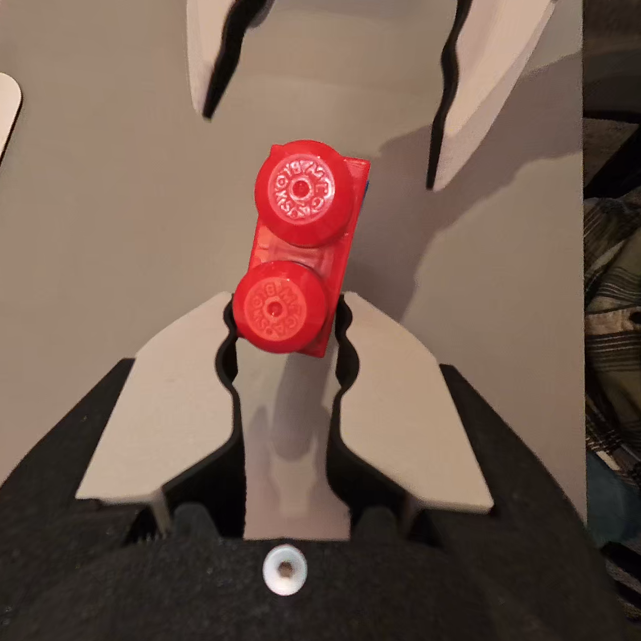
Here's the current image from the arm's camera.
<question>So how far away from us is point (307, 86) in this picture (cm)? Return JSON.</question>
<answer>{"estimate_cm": 34.5}</answer>
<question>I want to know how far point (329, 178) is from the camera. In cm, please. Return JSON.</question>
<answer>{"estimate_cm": 9.4}</answer>
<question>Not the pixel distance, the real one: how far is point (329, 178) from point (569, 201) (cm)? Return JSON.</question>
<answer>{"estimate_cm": 33.7}</answer>
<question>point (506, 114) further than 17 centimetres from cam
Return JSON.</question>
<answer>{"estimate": true}</answer>
